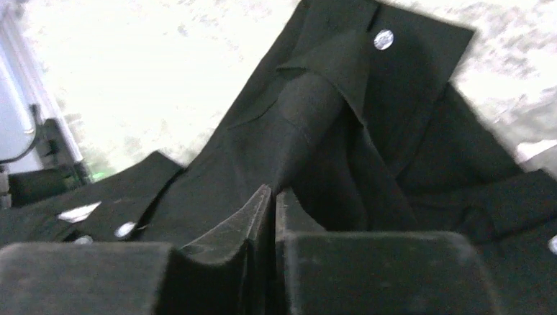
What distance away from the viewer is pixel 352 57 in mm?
179

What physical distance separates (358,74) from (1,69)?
1.935ft

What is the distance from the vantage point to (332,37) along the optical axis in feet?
0.689

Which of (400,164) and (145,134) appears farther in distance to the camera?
(145,134)

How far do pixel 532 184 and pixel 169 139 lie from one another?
0.313 meters

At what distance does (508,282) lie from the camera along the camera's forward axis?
178 mm

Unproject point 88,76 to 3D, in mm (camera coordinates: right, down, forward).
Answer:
(-241, -103, 397)

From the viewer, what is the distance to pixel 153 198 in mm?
308

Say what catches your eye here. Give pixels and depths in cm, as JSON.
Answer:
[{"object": "shirt", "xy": [322, 119], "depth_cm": 15.8}]

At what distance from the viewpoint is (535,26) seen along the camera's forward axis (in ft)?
0.582

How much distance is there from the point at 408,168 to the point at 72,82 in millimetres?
430

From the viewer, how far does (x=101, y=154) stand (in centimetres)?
40.3

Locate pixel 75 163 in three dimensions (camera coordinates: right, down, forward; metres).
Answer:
(-0.274, 0.008, 0.426)

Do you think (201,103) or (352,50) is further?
(201,103)

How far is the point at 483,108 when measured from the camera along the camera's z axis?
0.195 meters

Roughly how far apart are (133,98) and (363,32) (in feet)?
0.883

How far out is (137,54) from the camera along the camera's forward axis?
1.144 feet

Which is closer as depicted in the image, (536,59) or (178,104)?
(536,59)
